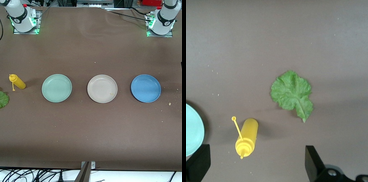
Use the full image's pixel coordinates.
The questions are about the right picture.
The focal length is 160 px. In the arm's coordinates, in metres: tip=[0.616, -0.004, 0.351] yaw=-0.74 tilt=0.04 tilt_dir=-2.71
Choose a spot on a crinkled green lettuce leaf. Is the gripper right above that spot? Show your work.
Crinkled green lettuce leaf: pixel (292, 93)
Where the gripper would land: (267, 92)
Offset right in the image ≈ 0.081 m
Offset up in the image ≈ -0.001 m
Image right, in the arm's axes = (cos(yaw), sin(yaw)) = (cos(-0.74), sin(-0.74)) = (0.738, -0.674)
Image up, in the arm's axes = (-sin(yaw), cos(yaw)) = (0.674, 0.738)
Move = offset right * image right + offset up * image up = 0.081 * (0.738, -0.674) + (-0.001) * (0.674, 0.738) = (0.059, -0.055) m
Target = tip + move = (0.616, -0.004) + (0.059, -0.055) = (0.675, -0.059) m
Length of the move = sqrt(0.059^2 + (-0.055)^2) = 0.081 m
Lined up (within 0.02 m)? 0.081 >= 0.02, so no
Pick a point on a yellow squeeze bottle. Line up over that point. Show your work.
Yellow squeeze bottle: pixel (247, 136)
Where the gripper would land: (267, 92)
Offset right in the image ≈ -0.047 m
Offset up in the image ≈ -0.093 m
Image right, in the arm's axes = (cos(yaw), sin(yaw)) = (cos(-0.74), sin(-0.74)) = (0.738, -0.674)
Image up, in the arm's axes = (-sin(yaw), cos(yaw)) = (0.674, 0.738)
Move = offset right * image right + offset up * image up = -0.047 * (0.738, -0.674) + (-0.093) * (0.674, 0.738) = (-0.097, -0.037) m
Target = tip + move = (0.616, -0.004) + (-0.097, -0.037) = (0.519, -0.041) m
Length of the move = sqrt((-0.097)^2 + (-0.037)^2) = 0.104 m
Lined up before the move (within 0.02 m)? 0.104 >= 0.02, so no
